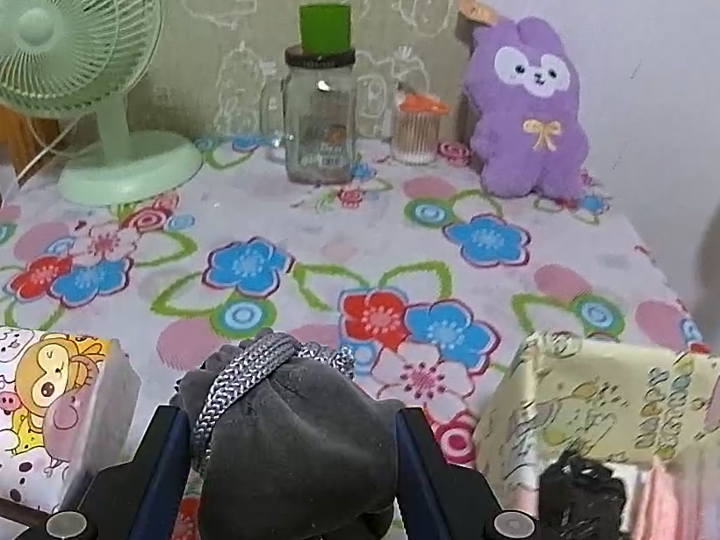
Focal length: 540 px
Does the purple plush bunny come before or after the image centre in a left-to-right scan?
after
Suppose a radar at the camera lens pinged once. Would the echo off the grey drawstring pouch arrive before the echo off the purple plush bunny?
yes
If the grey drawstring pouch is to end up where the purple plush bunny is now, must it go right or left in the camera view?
right
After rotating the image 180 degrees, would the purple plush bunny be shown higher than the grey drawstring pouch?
no
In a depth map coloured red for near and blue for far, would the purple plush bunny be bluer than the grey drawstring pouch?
yes
